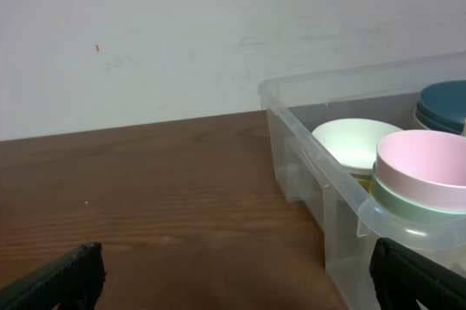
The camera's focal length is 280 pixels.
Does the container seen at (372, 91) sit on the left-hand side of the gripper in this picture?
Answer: nope
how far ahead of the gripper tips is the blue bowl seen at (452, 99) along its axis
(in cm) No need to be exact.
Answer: 29
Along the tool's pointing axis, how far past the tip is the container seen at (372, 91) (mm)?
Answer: 320
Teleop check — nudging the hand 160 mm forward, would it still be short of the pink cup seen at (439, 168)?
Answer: nope
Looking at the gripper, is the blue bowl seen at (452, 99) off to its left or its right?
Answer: right
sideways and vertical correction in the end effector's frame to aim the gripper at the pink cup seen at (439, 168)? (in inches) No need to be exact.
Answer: right 6 / down 1
